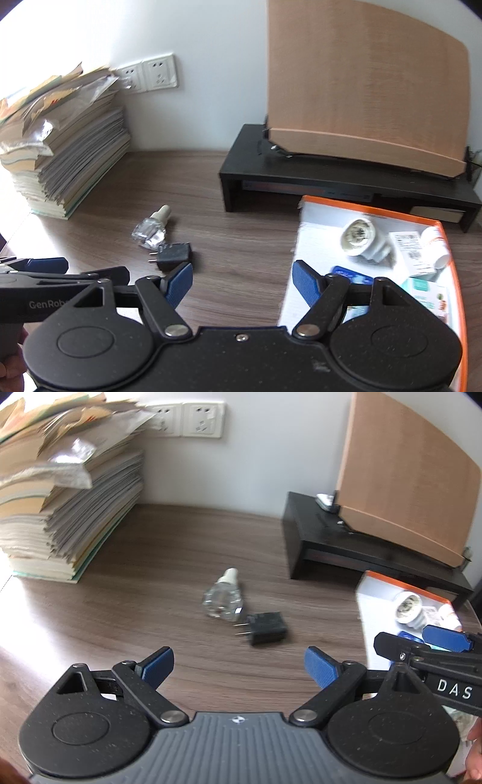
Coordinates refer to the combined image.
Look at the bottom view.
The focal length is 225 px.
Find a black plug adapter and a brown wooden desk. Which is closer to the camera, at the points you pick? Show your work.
Black plug adapter: pixel (267, 627), depth ~ 26.2 cm
Brown wooden desk: pixel (150, 579), depth ~ 31.8 cm
Compare the depths: 26.2 < 31.8
Closer: black plug adapter
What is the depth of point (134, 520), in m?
0.426
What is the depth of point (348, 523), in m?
0.328
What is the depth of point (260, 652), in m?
0.262
